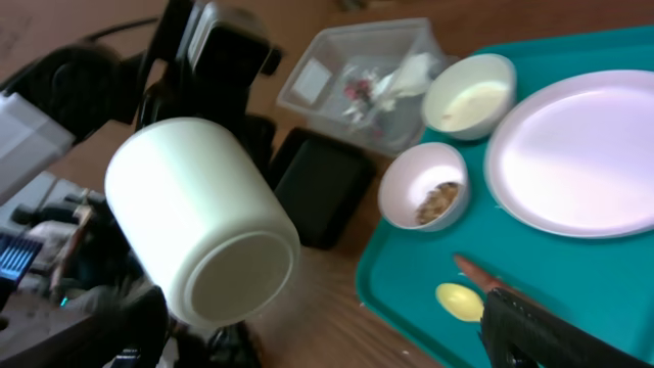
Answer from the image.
To grasp the white-pinkish plate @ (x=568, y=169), the jaws have to slide right.
The approach depth from the fingertips to the white-pinkish plate is about 0.253 m.
